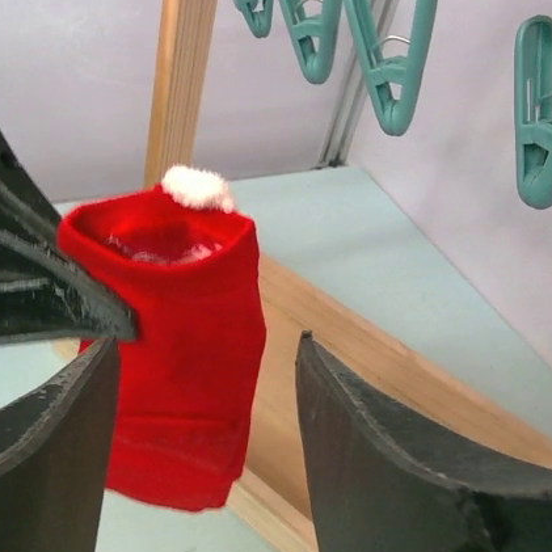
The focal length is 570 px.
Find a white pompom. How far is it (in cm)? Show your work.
Position in the image: (197, 188)
Edge pixels: (161, 181), (232, 196)
Size in pixels = sqrt((232 - 161)^2 + (196 - 181)^2) = 73 px
Physical size: about 2.5 cm
Distance from the camera = focal length * physical size / size in pixels = 570 * 2.5 / 73 = 19.5 cm
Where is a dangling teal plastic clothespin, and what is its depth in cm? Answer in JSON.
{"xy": [312, 30], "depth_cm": 24.7}
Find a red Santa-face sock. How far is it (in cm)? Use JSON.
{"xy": [167, 251], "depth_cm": 19.4}
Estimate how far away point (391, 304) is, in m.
0.692
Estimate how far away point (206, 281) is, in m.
0.186
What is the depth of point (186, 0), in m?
0.407
